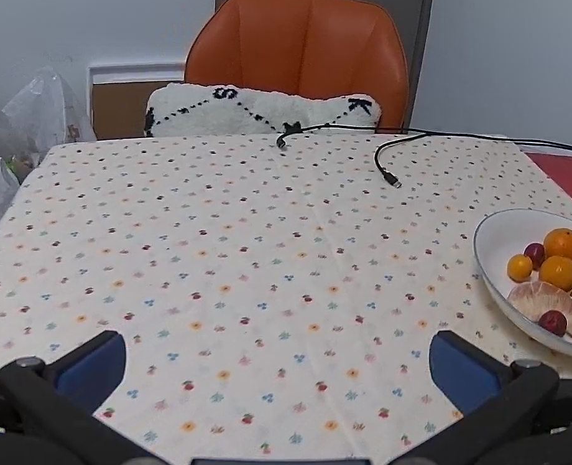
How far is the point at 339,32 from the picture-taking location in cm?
92.3

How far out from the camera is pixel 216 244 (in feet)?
1.364

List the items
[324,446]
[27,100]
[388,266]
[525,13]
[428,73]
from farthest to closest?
[428,73] → [27,100] → [525,13] → [388,266] → [324,446]

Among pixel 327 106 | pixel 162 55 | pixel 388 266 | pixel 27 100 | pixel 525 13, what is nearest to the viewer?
pixel 388 266

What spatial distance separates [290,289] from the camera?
1.230 feet

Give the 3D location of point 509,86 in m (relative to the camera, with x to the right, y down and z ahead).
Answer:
(0.720, -0.467, 1.312)

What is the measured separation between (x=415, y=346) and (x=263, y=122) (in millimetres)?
646

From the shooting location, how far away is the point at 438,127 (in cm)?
176.3

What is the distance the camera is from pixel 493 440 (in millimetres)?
66

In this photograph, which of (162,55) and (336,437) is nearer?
(336,437)

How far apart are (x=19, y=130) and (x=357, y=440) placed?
1566mm

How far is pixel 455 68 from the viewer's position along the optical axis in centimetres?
159.7

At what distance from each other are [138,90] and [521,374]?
1701 mm

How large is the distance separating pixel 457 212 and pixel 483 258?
0.131 m

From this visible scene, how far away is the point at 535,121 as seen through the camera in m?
1.211

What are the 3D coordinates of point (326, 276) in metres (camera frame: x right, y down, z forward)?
(0.034, 0.037, 0.393)

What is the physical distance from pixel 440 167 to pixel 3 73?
169.8 centimetres

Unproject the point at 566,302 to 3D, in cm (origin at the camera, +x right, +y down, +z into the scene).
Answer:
(24.2, 6.1, 34.5)

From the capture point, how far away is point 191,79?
92.1 cm

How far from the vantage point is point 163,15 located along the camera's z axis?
5.086 feet

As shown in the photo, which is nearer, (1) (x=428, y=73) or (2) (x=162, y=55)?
(2) (x=162, y=55)

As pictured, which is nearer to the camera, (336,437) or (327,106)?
(336,437)

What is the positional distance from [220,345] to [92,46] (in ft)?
5.298
